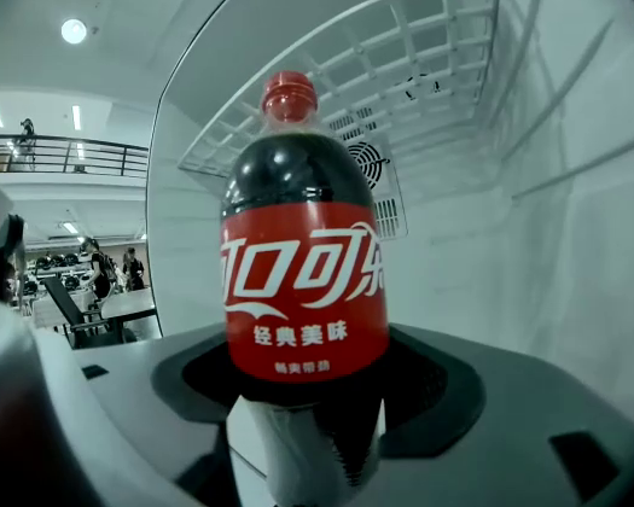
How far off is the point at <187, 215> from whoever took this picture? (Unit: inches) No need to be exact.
8 in.
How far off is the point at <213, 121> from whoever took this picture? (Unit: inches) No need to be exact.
5 in.
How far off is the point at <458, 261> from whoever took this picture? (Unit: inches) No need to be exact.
8 in.
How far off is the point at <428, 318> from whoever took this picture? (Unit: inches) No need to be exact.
9 in.
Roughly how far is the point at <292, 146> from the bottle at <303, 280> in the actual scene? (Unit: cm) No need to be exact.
5 cm.
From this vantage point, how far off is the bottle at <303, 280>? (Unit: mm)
60 mm.
